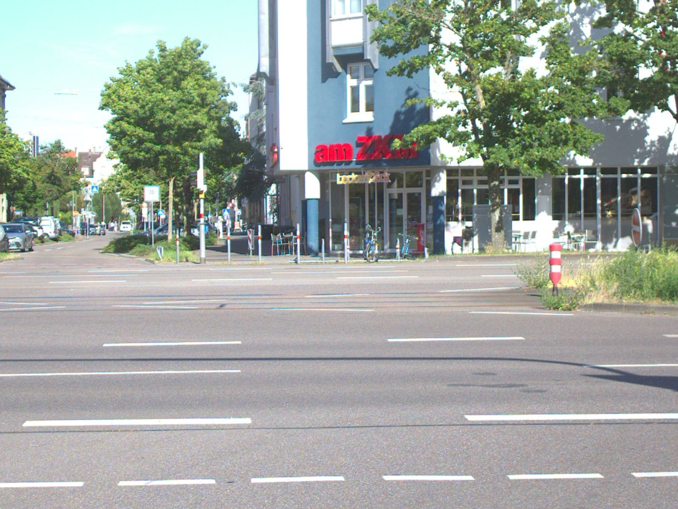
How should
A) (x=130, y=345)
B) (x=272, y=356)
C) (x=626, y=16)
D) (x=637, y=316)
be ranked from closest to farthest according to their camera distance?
1. (x=272, y=356)
2. (x=130, y=345)
3. (x=637, y=316)
4. (x=626, y=16)

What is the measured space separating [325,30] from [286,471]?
4884 centimetres

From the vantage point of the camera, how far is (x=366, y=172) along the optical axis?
56264 millimetres

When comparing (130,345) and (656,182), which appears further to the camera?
(656,182)

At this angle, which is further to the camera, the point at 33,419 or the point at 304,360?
the point at 304,360

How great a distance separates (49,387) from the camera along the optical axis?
13259 millimetres

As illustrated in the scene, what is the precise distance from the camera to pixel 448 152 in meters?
54.1

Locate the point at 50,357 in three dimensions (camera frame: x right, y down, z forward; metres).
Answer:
(-2.84, 1.01, 15.90)

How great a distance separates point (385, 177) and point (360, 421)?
147 ft

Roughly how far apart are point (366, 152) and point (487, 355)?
133 ft

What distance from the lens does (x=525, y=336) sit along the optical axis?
58.6ft

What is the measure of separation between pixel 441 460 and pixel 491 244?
38.1 meters

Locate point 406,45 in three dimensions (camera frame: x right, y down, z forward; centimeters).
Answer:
(229, -700, 5471)

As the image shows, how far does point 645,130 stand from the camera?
56.6m

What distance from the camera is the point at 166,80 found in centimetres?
7018

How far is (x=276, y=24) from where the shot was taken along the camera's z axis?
193 ft

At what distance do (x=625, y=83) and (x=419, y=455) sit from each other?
4301 cm

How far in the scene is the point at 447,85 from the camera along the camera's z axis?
178 feet

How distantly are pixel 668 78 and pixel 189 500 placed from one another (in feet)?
149

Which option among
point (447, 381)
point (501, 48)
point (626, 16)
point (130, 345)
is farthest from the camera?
point (626, 16)

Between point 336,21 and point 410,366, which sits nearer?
point 410,366

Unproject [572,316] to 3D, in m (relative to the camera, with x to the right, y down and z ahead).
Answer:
(2.94, 0.78, 20.47)

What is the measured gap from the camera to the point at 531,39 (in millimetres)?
54764
